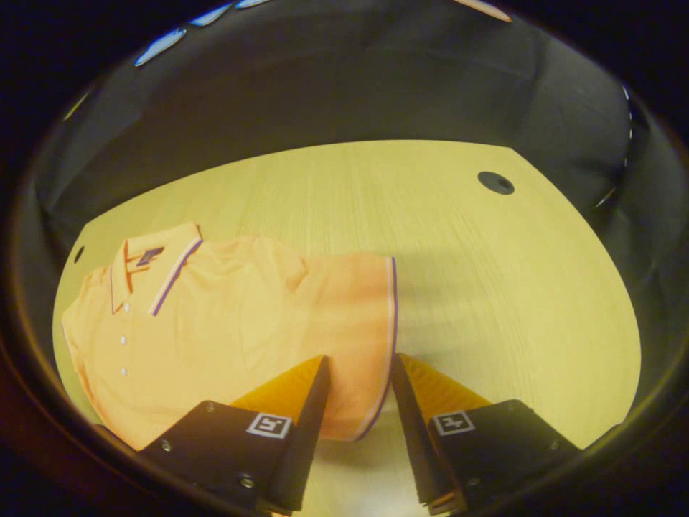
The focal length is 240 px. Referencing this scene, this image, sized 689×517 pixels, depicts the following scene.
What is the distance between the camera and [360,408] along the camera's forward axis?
0.372ft

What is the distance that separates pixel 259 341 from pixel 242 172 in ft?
0.955

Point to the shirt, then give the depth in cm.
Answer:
(214,323), 15.8 cm

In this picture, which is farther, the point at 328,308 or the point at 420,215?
the point at 420,215

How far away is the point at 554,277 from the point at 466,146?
306 mm

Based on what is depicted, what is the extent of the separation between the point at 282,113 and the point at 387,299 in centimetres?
33.8

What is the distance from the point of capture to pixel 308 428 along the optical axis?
72 millimetres

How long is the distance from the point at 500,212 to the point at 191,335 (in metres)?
0.335

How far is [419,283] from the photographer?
16.8cm

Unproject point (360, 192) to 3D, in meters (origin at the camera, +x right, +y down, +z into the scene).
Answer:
(0.017, -0.084, 0.249)

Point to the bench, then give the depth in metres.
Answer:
[474,286], 0.160 metres

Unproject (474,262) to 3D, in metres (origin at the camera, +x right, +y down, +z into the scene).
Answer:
(0.111, 0.003, 0.175)

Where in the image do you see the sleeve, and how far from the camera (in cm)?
(359, 323), 15.2 cm

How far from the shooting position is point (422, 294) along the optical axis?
6.36 inches

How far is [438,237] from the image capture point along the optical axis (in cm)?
19.6

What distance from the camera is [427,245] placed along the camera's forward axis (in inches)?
7.53

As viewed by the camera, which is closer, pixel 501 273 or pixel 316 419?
pixel 316 419

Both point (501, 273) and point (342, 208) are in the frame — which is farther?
point (342, 208)

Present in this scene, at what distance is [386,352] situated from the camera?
13.6 cm

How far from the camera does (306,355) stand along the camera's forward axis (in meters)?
0.141
